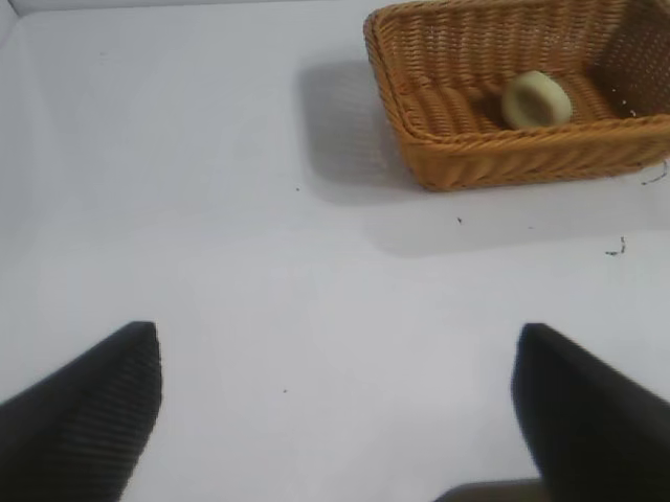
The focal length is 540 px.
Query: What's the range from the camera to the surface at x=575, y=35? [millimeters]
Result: The depth is 512 millimeters.
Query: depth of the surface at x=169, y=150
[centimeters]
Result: That's 48.3 centimeters.
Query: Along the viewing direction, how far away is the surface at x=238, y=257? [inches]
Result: 16.2 inches.
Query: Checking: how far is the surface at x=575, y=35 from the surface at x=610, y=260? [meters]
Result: About 0.233 meters.
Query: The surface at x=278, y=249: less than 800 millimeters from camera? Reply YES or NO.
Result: YES.
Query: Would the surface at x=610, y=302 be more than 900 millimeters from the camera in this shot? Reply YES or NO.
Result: NO.
